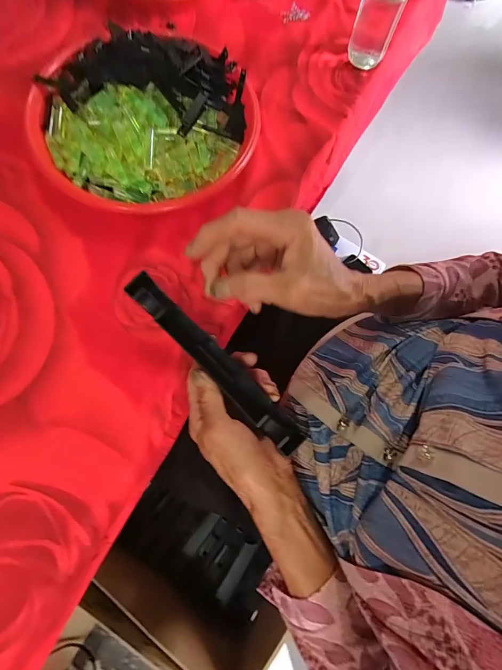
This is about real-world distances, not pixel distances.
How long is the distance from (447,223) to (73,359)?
5.038 feet

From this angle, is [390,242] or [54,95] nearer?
[54,95]

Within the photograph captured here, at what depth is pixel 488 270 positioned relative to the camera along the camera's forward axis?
1.051ft

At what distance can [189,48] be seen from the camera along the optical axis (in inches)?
14.05

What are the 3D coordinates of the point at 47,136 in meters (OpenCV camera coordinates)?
(-0.227, -0.221, 0.360)

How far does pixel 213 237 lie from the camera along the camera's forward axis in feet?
0.728

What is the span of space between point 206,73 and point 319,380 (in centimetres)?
36.1

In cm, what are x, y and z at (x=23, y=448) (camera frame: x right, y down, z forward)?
(-21.3, 10.6, 30.2)

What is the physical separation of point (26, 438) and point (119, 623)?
45.1 centimetres

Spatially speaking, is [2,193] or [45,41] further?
[45,41]

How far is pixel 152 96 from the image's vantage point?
1.159 ft

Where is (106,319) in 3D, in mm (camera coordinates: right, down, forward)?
(-148, -16, 331)

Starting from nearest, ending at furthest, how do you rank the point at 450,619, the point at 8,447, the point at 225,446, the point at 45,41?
the point at 450,619, the point at 225,446, the point at 8,447, the point at 45,41

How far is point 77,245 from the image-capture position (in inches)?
13.57

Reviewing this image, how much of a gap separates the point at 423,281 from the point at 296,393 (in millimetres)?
157

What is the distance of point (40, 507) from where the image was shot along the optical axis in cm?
29.3

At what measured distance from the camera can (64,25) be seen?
42.3 cm

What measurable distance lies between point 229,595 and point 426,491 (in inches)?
25.92

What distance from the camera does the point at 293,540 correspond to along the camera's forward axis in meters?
0.259

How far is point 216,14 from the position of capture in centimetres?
41.8

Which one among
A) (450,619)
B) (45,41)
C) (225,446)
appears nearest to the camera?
(450,619)

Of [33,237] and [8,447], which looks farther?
[33,237]
